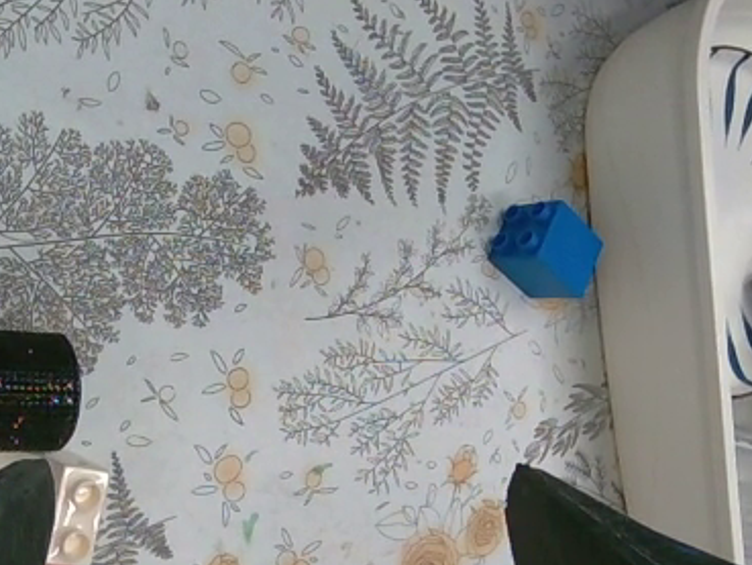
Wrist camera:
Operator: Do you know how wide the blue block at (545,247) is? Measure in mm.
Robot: About 50 mm across.
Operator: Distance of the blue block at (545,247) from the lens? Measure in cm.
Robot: About 36.9 cm from the camera.
